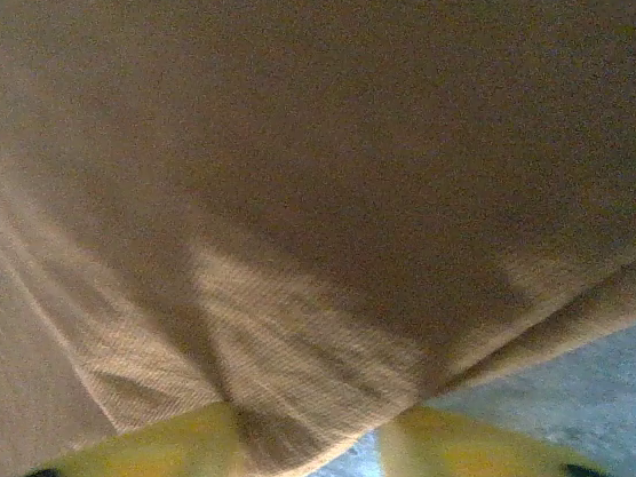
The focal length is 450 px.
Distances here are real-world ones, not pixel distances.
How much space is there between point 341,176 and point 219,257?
0.115ft

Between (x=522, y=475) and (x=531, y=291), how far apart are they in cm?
2.5

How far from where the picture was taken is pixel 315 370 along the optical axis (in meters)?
0.091

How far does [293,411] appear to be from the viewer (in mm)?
98

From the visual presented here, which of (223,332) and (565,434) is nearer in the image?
(565,434)

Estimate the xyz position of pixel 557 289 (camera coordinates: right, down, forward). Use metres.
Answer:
(0.033, 0.007, 0.062)

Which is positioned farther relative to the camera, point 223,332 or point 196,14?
point 223,332

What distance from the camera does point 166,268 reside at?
10.1 cm

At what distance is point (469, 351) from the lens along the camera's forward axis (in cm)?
7.2

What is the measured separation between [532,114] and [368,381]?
55mm

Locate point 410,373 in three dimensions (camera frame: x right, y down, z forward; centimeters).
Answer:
(1.6, 2.4, 8.0)

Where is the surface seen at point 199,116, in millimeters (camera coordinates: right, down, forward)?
(-21, -21, 78)

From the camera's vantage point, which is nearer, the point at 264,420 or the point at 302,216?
the point at 302,216

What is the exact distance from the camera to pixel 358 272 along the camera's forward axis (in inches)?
3.00

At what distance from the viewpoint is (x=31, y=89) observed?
0.306ft

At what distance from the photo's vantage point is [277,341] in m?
0.092

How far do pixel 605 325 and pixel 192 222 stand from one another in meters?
0.073

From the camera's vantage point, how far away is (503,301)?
66 mm

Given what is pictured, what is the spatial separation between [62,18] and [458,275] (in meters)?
0.083

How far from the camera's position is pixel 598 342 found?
0.065m
